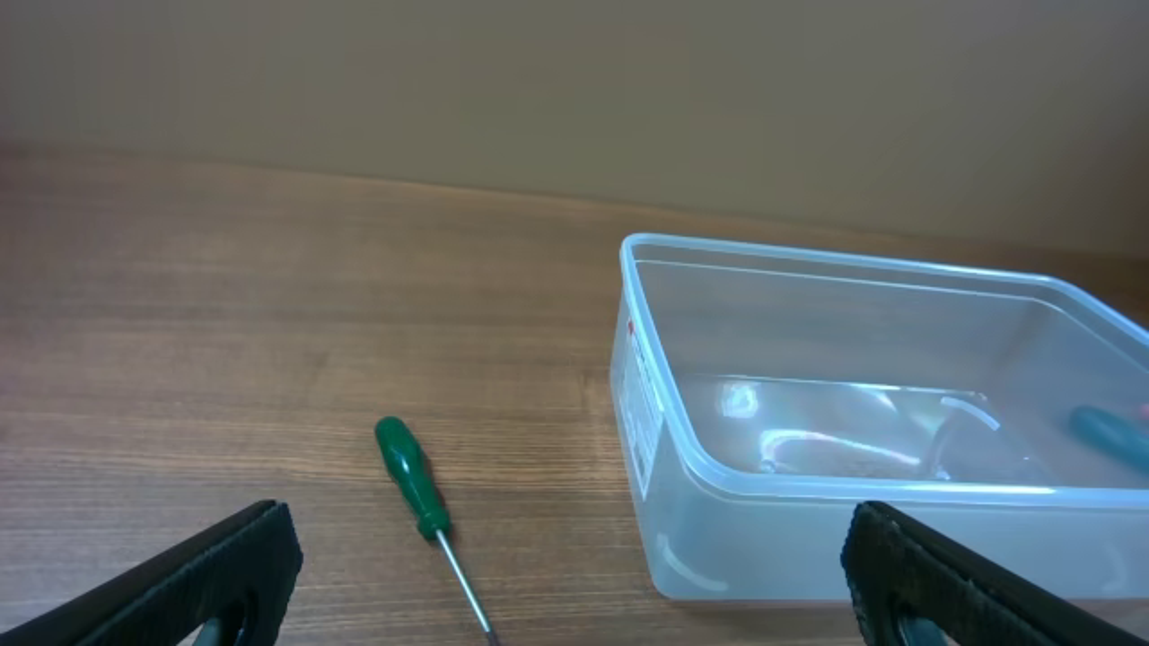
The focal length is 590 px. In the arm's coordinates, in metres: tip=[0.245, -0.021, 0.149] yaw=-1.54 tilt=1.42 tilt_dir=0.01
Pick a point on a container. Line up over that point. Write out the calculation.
Container: at (835, 379)
Spot straight below the gripper: below the picture
Offset right in the picture ≈ 0.205 m
Offset up in the picture ≈ 0.251 m
Picture right, in the arm's axes = (cos(yaw), sin(yaw)) = (cos(-1.54), sin(-1.54)) = (0.031, -1.000)
Picture up, in the arm's axes = (-sin(yaw), cos(yaw)) = (1.000, 0.031)
Move = offset right × picture right + offset up × picture up = 0.205 × (0.031, -1.000) + 0.251 × (1.000, 0.031) = (0.257, -0.197) m
Target = tip + move = (0.245, -0.021) + (0.257, -0.197) = (0.502, -0.218) m
Distance to move = √(0.257² + (-0.197)²) = 0.324 m
Lined up already (within 0.02 m)? 0.324 ≥ 0.02, so no
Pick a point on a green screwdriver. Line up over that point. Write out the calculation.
Green screwdriver: at (404, 458)
Spot straight below the gripper: below the picture
Offset right in the picture ≈ -0.062 m
Offset up in the picture ≈ 0.139 m
Picture right, in the arm's axes = (cos(yaw), sin(yaw)) = (cos(-1.54), sin(-1.54)) = (0.031, -1.000)
Picture up, in the arm's axes = (-sin(yaw), cos(yaw)) = (1.000, 0.031)
Move = offset right × picture right + offset up × picture up = -0.062 × (0.031, -1.000) + 0.139 × (1.000, 0.031) = (0.137, 0.066) m
Target = tip + move = (0.245, -0.021) + (0.137, 0.066) = (0.382, 0.045) m
Distance to move = √(0.137² + 0.066²) = 0.152 m
Lined up already (within 0.02 m)? 0.152 ≥ 0.02, so no
